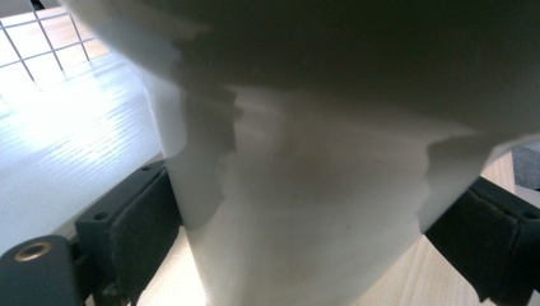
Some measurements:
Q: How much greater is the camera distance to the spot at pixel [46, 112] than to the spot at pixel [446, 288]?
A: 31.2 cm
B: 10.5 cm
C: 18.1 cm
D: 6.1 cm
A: D: 6.1 cm
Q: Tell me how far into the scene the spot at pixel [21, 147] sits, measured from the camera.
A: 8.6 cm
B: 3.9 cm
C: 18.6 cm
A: C: 18.6 cm
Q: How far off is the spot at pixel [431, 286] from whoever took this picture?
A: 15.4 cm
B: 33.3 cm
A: A: 15.4 cm
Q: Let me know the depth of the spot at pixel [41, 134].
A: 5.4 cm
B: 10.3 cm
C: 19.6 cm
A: C: 19.6 cm
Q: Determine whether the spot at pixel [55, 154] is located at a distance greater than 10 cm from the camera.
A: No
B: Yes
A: B: Yes
